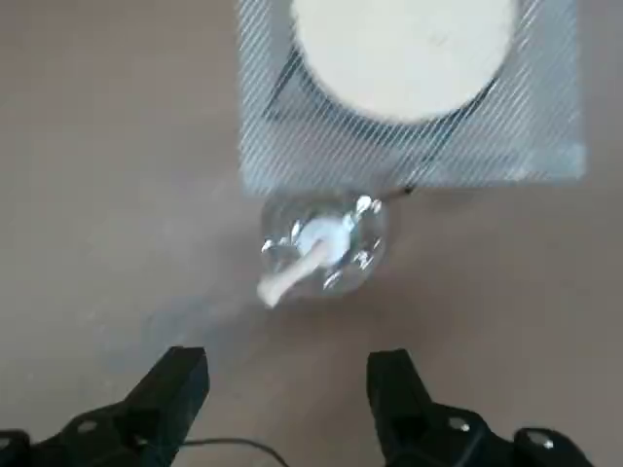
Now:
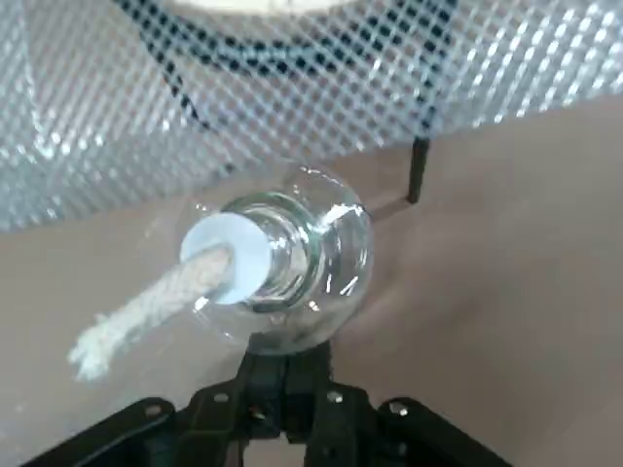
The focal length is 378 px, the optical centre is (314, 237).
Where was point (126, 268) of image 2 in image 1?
[199, 211]
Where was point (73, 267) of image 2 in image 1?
[159, 205]
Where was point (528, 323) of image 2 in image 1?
[466, 284]
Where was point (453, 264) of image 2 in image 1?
[426, 240]
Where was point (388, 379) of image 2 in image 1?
[373, 309]
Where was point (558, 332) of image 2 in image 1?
[483, 292]
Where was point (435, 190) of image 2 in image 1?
[423, 189]
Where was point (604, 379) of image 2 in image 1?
[504, 324]
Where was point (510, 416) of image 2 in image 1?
[445, 341]
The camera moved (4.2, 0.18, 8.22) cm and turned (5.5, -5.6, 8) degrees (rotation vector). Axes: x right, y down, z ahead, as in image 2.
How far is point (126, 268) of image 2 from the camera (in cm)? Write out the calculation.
Same point in image 1: (199, 211)
Lens distortion: small
With the camera's turn undone = (199, 211) rotated by (-5.5, 5.6, -8) degrees = (238, 261)
Disparity in x = 238 - 126 = 112 px
Pixels from centre = 238 - 314 = -76 px
Depth = (focal length × move right - pixels from centre × move ahead) / disparity = (378 × 4.2 - (-76) × 8.22) / 112 = (1587.6 - (-624.72)) / 112 = 2212.32 / 112 = 19.8 cm
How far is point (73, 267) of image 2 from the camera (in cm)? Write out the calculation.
Same point in image 1: (159, 205)
Lens distortion: small
With the camera's turn undone = (159, 205) rotated by (-5.5, 5.6, -8) degrees = (200, 260)
Disparity in x = 200 - 73 = 127 px
Pixels from centre = 200 - 314 = -114 px
Depth = (focal length × move right - pixels from centre × move ahead) / disparity = (378 × 4.2 - (-114) × 8.22) / 127 = (1587.6 - (-937.08)) / 127 = 2524.68 / 127 = 19.9 cm
